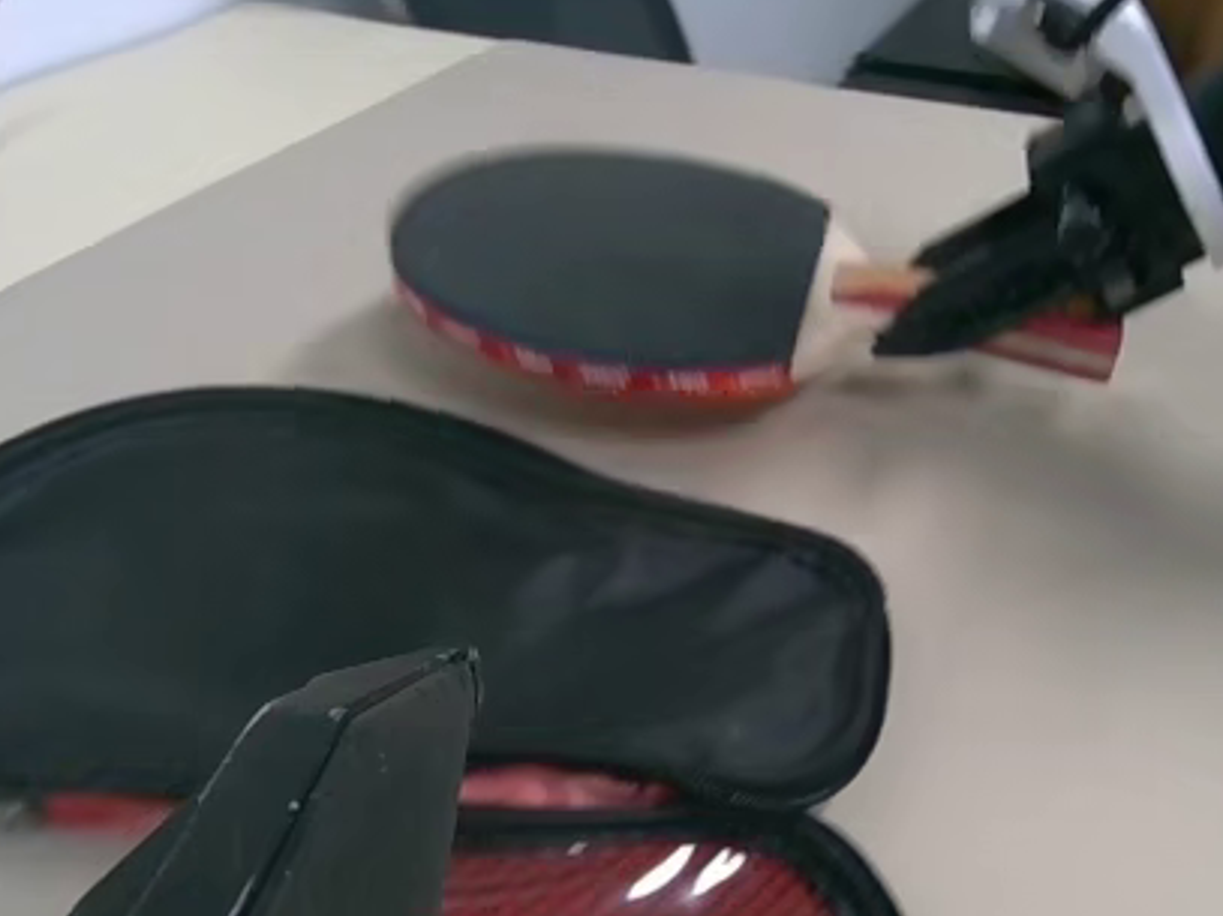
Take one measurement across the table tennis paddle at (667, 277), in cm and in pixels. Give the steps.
Physical span ≈ 17.8 cm
Endpoints: (393, 253), (907, 299)
Apparent span = √((907 - 393)² + (299 - 253)²) = 516 px
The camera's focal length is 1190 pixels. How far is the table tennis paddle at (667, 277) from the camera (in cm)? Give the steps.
Depth = focal length · physical span / apparent span = 1190 · 17.8 / 516 = 41.1 cm
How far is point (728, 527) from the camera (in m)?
0.342
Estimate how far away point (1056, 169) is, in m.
0.355
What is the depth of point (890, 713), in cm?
30.1
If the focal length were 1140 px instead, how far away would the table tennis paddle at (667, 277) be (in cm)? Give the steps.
Depth = focal length · physical span / apparent span = 1140 · 17.8 / 516 = 39.3 cm
